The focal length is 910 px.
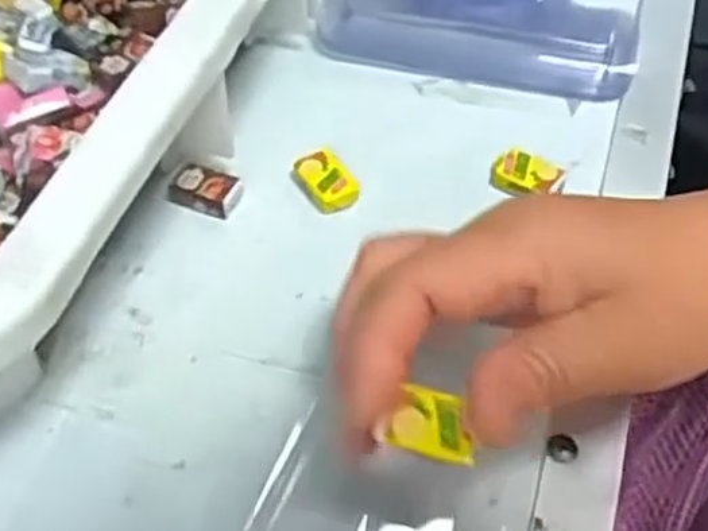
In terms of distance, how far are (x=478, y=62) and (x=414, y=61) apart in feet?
0.09

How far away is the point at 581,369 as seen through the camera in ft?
0.80

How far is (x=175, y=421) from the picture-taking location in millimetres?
300

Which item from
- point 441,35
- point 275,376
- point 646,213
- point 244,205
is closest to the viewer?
point 646,213

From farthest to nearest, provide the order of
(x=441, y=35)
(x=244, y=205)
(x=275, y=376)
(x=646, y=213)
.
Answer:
(x=441, y=35)
(x=244, y=205)
(x=275, y=376)
(x=646, y=213)

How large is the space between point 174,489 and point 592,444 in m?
0.13

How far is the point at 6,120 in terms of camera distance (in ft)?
1.03

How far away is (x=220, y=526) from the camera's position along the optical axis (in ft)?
0.90

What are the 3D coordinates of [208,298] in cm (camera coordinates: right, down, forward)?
(-5.3, 1.2, 33.0)

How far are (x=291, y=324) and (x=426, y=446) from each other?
0.333ft

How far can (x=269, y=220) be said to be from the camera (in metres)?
0.35

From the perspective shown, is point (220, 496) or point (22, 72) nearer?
point (220, 496)

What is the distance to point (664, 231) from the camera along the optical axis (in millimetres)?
254

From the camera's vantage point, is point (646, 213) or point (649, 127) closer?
point (646, 213)

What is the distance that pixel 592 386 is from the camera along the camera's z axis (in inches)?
9.62

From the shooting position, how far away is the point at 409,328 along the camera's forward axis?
0.761 ft

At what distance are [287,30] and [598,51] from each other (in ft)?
0.45

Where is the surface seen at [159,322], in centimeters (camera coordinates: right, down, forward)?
(-6.9, 2.0, 32.3)

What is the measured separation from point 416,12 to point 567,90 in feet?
0.25

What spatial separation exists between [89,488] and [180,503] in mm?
29

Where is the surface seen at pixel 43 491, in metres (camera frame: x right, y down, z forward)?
(-0.096, 0.070, 0.283)

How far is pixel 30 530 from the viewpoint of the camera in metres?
0.27

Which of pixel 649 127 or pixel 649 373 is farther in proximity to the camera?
pixel 649 127
